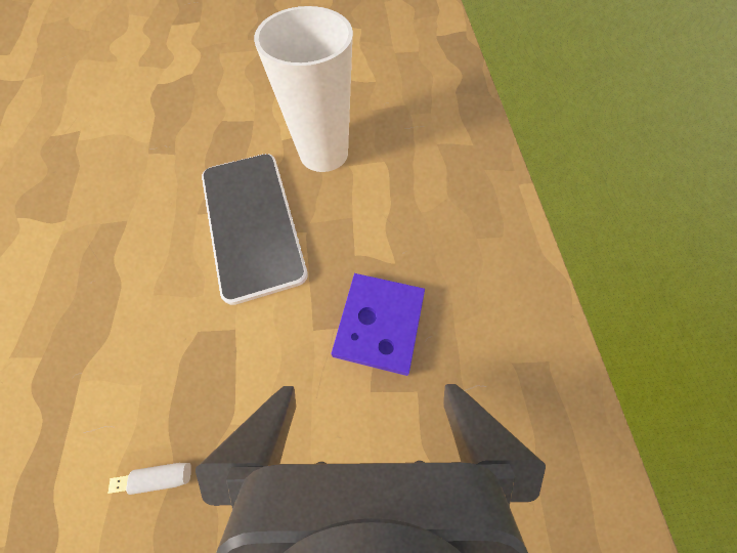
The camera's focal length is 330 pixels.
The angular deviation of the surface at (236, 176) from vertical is 90°.
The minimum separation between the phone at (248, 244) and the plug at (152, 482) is 4.3 inches.
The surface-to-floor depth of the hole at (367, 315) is 0.3 inches.
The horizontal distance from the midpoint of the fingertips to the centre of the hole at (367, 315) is 2.4 inches.
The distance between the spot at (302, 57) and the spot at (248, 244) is 6.2 inches.
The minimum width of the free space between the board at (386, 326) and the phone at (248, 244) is 1.5 inches.
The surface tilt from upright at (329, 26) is 5°.
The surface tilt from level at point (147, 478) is 2°.
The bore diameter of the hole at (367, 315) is 0.5 inches.
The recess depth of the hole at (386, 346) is 0.3 inches.
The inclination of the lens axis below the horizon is 65°.
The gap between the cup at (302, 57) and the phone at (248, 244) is 0.9 inches.
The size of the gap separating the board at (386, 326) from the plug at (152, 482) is 4.4 inches.
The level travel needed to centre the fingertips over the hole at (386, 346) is 1.6 inches.
